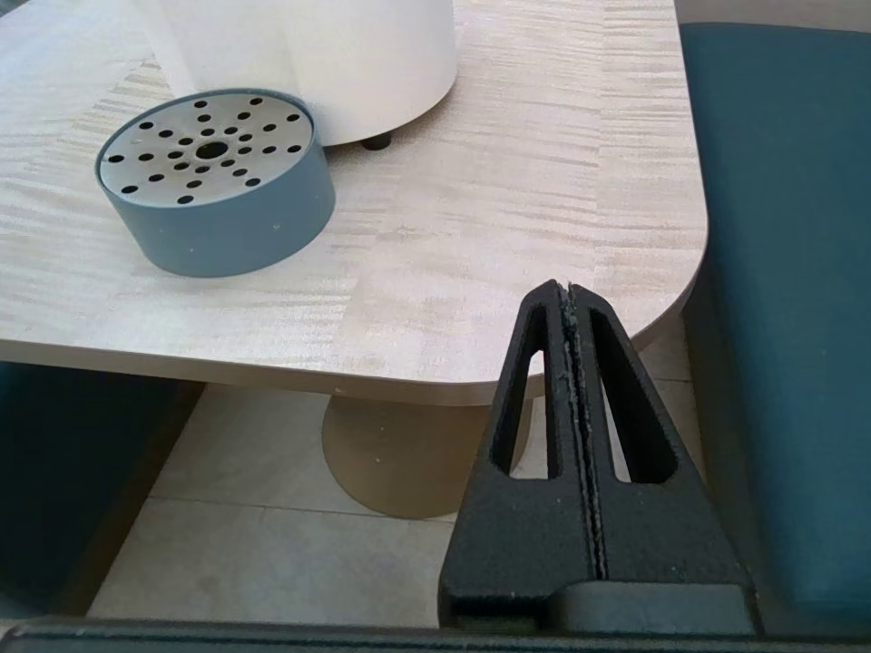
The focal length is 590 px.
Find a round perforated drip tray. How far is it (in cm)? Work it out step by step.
Position in the image: (206, 148)
Endpoints: (100, 172), (312, 126)
Span in pixels = sqrt((312 - 100)^2 + (172 - 126)^2) = 217 px
Physical span: about 11.3 cm
Distance = focal length * physical span / span in pixels = 590 * 11.3 / 217 = 30.7 cm
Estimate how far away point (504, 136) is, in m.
0.410
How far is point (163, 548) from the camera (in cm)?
93.4
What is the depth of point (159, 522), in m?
0.963
